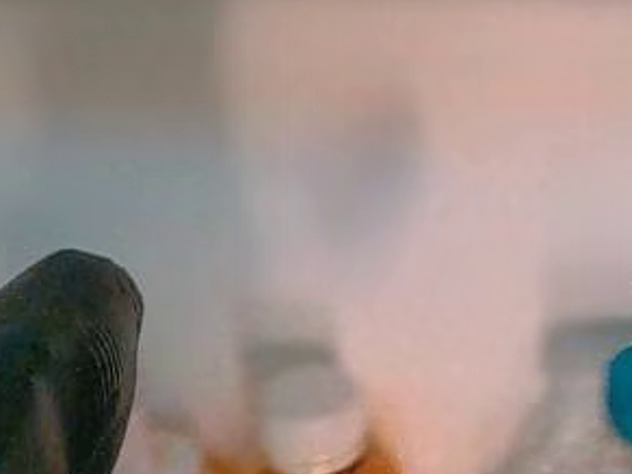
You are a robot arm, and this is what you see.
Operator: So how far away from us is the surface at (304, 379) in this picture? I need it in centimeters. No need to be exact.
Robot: 22 centimeters
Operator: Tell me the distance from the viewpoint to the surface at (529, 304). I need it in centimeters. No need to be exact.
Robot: 21 centimeters
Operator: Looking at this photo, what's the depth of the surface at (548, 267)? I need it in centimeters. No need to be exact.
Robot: 21 centimeters
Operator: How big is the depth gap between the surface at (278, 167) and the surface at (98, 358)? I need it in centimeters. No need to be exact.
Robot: 13 centimeters
